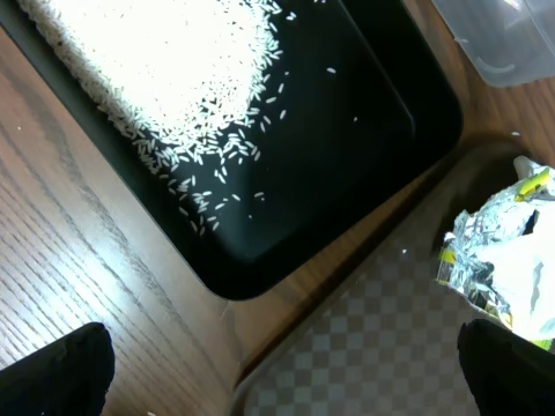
**What is the remaining forward travel for the fingers to reach the black tray at [335, 163], in centimetres? Roughly is fine.**
Estimated 17 centimeters.

**Is the black tray at [335, 163] on the gripper's line, within 1.6 centimeters? Return a boolean.**
false

**The silvery-white wrapper sideways from the fingers: how far, in centimetres? Roughly is fine.**
I'd say 15 centimeters to the right.

